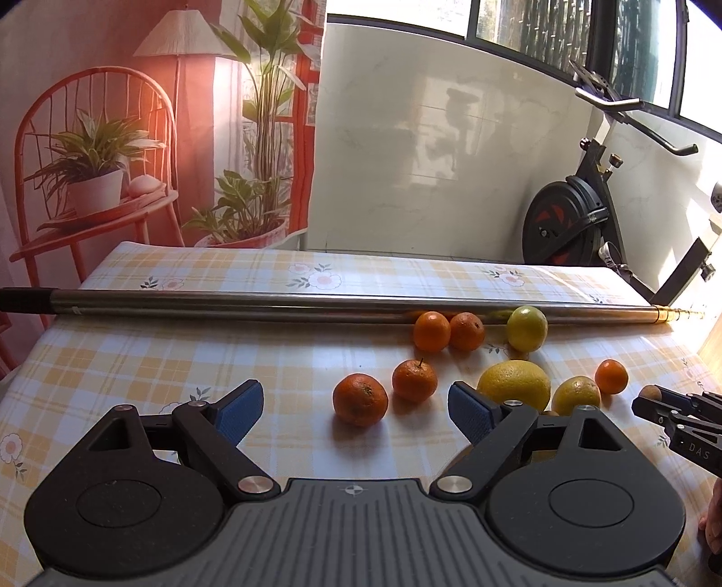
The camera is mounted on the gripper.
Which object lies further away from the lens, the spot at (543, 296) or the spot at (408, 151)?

the spot at (408, 151)

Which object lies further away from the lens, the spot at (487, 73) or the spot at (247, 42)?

the spot at (487, 73)

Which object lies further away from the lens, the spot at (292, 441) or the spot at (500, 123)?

the spot at (500, 123)

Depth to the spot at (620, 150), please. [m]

about 1.015 m

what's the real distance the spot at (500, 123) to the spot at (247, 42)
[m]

about 1.084 m

